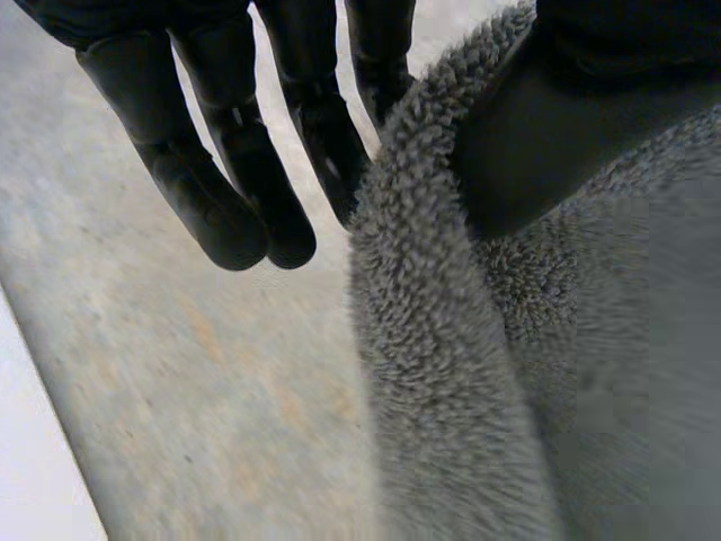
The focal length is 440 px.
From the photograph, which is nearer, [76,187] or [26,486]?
[26,486]

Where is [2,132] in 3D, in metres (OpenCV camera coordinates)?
(-0.607, -0.240, 0.742)

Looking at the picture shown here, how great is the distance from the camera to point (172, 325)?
0.60 metres

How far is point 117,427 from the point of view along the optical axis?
0.57 metres

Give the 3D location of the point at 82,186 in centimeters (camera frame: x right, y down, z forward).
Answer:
(-43.6, -13.7, 68.7)

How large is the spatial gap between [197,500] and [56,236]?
0.45 meters

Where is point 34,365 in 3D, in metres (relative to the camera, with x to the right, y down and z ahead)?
(-0.452, 0.126, 0.605)

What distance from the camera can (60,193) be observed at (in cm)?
68.8

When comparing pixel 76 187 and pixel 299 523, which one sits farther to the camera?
pixel 76 187

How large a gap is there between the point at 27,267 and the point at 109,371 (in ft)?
0.74

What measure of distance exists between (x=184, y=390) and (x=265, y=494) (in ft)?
0.55

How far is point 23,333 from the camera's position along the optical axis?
0.62m

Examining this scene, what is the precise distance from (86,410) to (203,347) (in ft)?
0.58

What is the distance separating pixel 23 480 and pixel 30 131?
551mm

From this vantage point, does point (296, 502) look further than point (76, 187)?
No

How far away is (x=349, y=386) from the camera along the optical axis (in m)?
0.54

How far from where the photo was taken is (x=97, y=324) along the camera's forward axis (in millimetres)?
613

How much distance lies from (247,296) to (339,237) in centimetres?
14.7

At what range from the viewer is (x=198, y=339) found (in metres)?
0.58

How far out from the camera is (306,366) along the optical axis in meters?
0.55

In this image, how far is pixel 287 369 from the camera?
1.824ft
